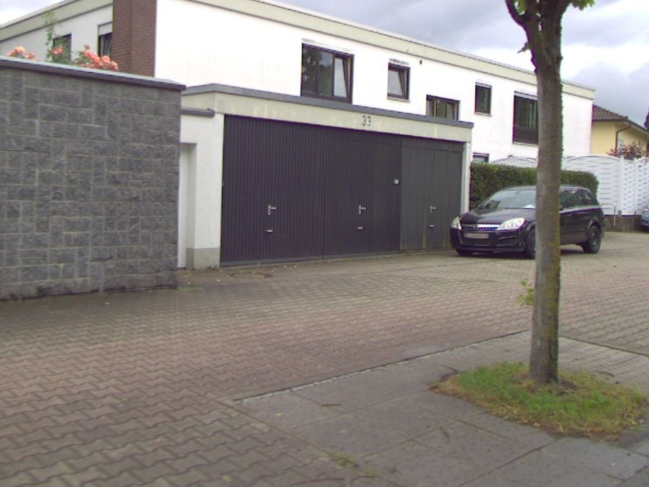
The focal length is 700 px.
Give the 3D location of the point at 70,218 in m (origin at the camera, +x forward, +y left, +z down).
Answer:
(7.19, 2.69, -0.25)

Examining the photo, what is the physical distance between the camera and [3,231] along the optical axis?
6676mm

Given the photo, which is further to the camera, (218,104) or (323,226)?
(323,226)

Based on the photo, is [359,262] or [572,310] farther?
[359,262]

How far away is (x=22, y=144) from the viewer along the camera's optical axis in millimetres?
6713

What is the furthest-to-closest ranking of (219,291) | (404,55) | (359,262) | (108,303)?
(404,55)
(359,262)
(219,291)
(108,303)

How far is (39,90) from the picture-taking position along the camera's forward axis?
22.3 feet

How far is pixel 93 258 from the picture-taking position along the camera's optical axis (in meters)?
7.44

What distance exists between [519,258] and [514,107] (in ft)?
62.2

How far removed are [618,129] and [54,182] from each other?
48438 mm

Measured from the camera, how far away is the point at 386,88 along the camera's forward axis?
24.6 metres

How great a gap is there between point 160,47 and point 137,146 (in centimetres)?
1069

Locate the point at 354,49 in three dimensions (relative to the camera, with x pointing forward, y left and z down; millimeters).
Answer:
(23160, -956, -6166)

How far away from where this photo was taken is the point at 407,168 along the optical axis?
51.3 feet

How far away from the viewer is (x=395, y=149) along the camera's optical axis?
15219 mm

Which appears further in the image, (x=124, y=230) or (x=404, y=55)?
(x=404, y=55)

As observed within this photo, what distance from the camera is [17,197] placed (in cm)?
671

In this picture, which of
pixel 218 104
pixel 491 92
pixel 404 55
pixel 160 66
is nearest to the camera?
pixel 218 104

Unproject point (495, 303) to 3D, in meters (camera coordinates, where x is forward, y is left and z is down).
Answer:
(8.69, -1.98, 0.67)

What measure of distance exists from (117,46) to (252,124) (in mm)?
7280

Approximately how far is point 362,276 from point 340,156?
162 inches

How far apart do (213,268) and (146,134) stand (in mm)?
3916

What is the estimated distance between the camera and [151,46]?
17.4m
